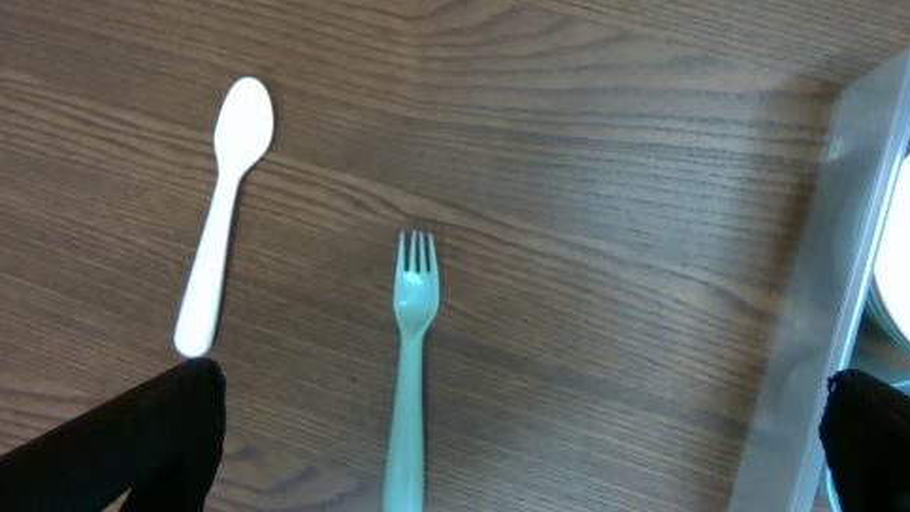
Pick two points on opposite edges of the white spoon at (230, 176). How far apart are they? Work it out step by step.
Physical span: about 15.8 cm
Endpoints: (181, 352), (258, 81)
Apparent span = sqrt((258 - 181)^2 + (352 - 81)^2) = 282 px
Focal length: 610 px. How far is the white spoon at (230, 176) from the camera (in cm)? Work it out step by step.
Distance from the camera = focal length * physical span / apparent span = 610 * 15.8 / 282 = 34.2 cm
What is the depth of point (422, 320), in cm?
33.6
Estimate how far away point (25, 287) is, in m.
0.352
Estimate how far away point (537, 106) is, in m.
0.350
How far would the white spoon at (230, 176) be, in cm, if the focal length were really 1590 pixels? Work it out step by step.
Distance from the camera = focal length * physical span / apparent span = 1590 * 15.8 / 282 = 89.1 cm
